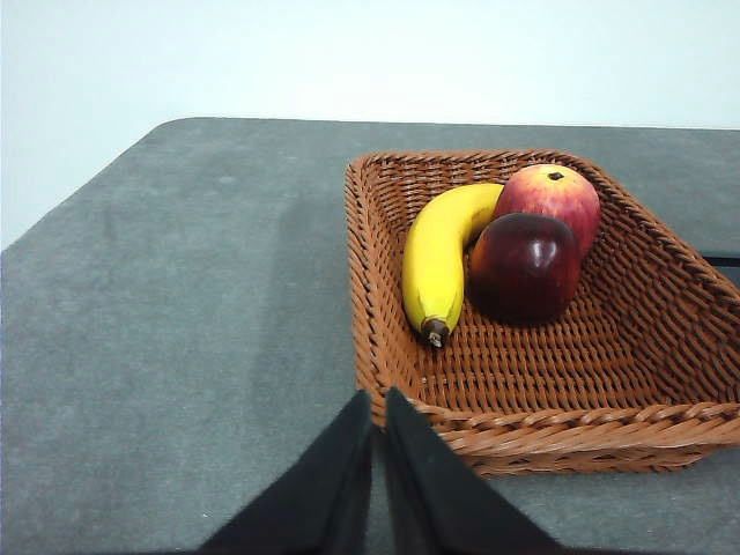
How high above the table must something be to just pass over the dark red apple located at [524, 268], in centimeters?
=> 7.1 centimeters.
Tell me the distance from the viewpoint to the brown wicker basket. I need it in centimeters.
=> 28.7 centimeters.
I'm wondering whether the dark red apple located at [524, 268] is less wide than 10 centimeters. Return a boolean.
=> True
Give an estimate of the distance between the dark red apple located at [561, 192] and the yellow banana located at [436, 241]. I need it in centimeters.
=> 8.6 centimeters.
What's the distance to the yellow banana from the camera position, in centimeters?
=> 32.2 centimeters.
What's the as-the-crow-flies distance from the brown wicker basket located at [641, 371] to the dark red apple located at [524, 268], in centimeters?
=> 8.4 centimeters.
